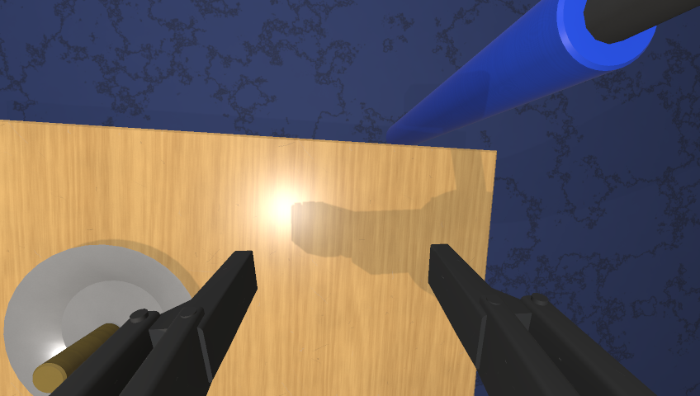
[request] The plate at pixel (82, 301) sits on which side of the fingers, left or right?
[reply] left
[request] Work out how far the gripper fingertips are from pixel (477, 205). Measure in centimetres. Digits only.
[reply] 16.8
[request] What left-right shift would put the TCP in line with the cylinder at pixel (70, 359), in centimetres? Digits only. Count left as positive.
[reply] 19.0
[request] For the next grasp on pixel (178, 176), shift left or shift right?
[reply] left
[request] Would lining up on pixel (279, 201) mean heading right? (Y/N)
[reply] N
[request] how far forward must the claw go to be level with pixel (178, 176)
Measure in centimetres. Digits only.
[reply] 11.1
